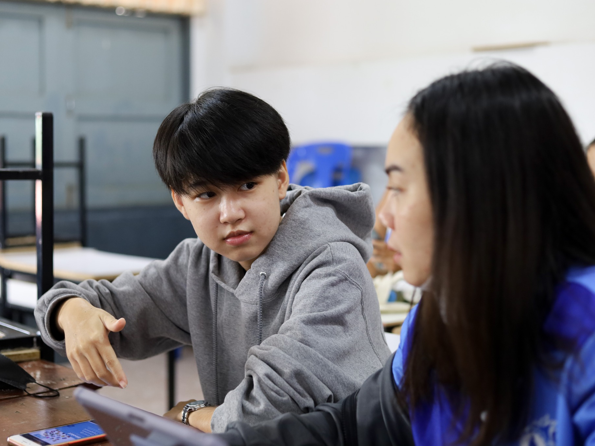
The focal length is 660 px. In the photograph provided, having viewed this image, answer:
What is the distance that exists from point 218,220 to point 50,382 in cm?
44

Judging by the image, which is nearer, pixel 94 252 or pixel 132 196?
pixel 94 252

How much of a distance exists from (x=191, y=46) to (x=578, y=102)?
112 inches

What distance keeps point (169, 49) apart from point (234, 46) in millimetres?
502

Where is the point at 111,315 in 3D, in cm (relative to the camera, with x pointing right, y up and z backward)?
(-32, -16, -113)

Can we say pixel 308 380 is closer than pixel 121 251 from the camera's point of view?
Yes

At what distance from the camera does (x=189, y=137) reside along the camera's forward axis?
1.04 metres

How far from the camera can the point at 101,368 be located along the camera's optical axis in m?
1.05

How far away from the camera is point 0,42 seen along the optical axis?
13.0ft

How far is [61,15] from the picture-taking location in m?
4.18

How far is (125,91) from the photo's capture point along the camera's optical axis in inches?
178

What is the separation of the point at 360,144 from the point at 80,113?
6.14ft

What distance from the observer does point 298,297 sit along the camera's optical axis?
3.30ft

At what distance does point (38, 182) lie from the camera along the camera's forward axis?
4.36ft

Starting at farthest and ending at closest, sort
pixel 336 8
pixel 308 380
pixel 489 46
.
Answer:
pixel 336 8 → pixel 489 46 → pixel 308 380

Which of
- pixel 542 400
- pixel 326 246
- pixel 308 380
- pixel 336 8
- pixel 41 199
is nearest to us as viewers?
pixel 542 400

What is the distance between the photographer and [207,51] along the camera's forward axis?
4741 millimetres

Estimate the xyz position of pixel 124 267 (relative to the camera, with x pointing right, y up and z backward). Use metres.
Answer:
(-0.74, -0.19, -2.85)

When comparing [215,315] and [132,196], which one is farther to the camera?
[132,196]

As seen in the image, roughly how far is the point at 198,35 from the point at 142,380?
254cm

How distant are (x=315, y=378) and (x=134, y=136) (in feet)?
13.0

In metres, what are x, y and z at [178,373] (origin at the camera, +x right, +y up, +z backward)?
(-0.66, -0.84, -3.68)

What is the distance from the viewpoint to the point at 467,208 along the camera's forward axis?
61cm
